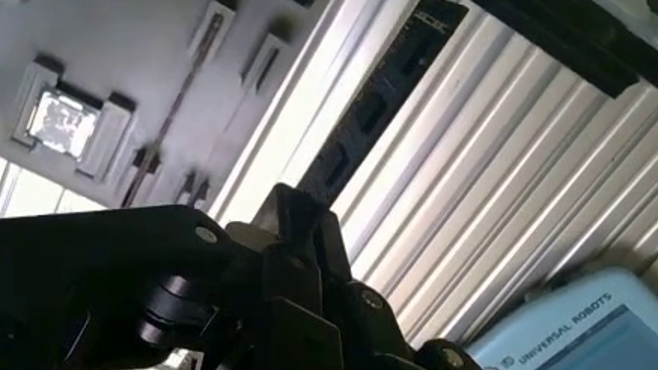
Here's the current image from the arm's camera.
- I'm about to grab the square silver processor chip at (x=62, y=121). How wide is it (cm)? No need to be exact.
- That'd be about 4 cm.
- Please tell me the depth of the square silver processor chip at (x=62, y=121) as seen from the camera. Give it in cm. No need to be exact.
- Depth: 36 cm.
